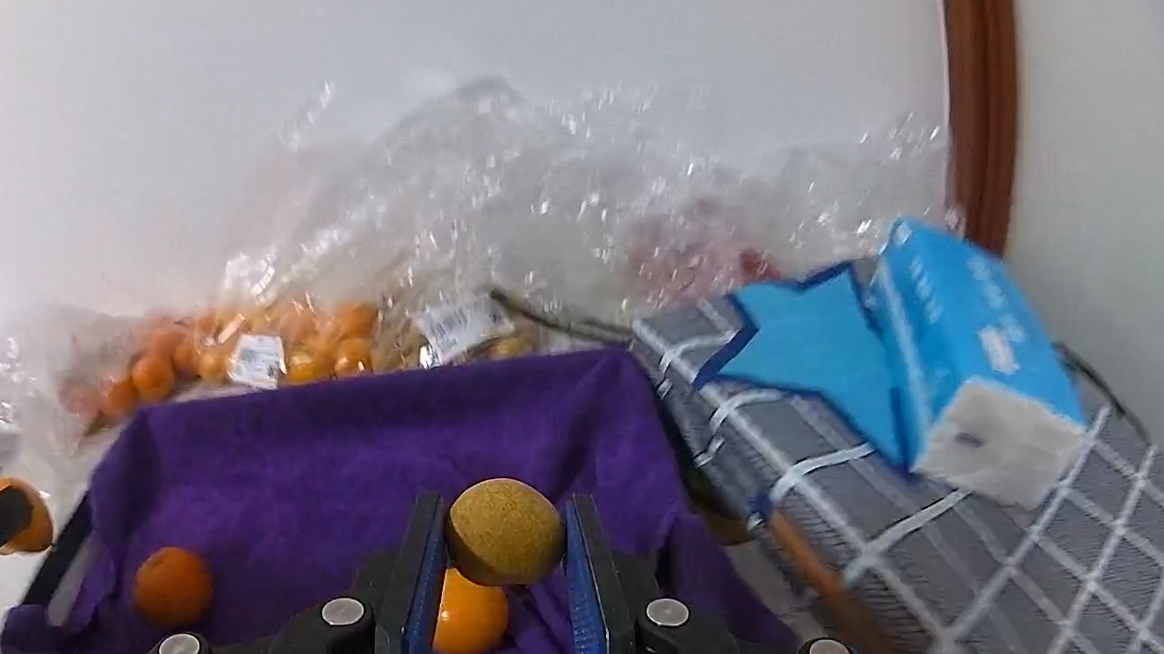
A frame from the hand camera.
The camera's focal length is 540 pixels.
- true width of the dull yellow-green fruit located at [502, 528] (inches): 0.9
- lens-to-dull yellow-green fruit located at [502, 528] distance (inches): 4.1
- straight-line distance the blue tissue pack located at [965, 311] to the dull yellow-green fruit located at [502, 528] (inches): 8.8
